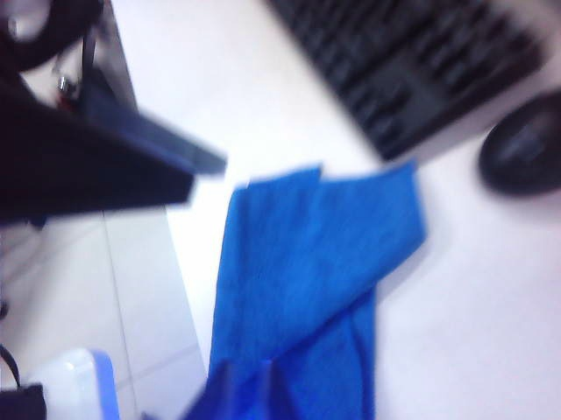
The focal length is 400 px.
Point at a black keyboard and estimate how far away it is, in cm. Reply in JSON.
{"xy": [408, 65], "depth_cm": 30.4}
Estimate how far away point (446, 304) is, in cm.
26.5
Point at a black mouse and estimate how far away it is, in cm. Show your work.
Pixel: (521, 152)
Opposite edges: (519, 108), (519, 194)
Size in the image = 194 - 108 = 86 px
Real size ≈ 5.6 cm
Distance from the camera = focal length × real size / size in the image = 400 × 5.6 / 86 = 26.0 cm
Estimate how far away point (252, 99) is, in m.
0.400
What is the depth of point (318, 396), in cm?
26.8
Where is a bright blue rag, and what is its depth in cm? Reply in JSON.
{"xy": [310, 244], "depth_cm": 30.7}
